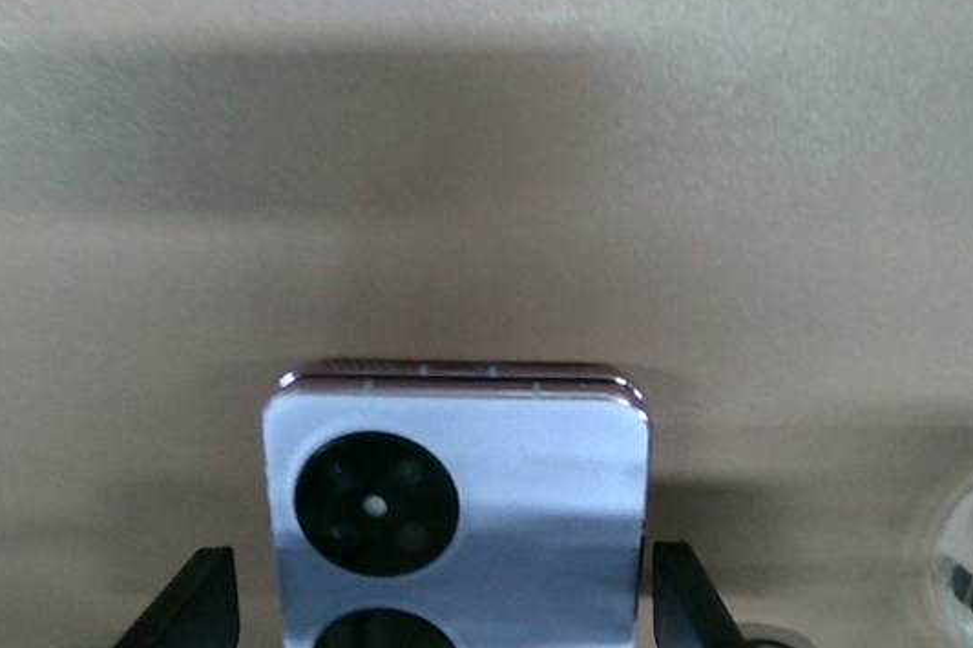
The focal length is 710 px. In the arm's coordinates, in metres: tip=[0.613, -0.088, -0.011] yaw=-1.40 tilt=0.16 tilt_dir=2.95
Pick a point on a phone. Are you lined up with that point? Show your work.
Phone: at (457, 502)
Where the gripper would land: (445, 557)
Gap right in the picture ≈ 0.006 m
Gap up in the picture ≈ 0.027 m
Picture right, in the arm's axes = (cos(yaw), sin(yaw)) = (cos(-1.40), sin(-1.40)) = (0.170, -0.985)
Picture up, in the arm's axes = (-sin(yaw), cos(yaw)) = (0.985, 0.170)
Move = gap right × picture right + gap up × picture up = 0.006 × (0.170, -0.985) + 0.027 × (0.985, 0.170) = (0.028, -0.001) m
Target = tip + move = (0.613, -0.088) + (0.028, -0.001) = (0.641, -0.089) m
Length of the move = √(0.028² + (-0.001)²) = 0.028 m
Lined up (within 0.02 m)? 0.028 ≥ 0.02, so no
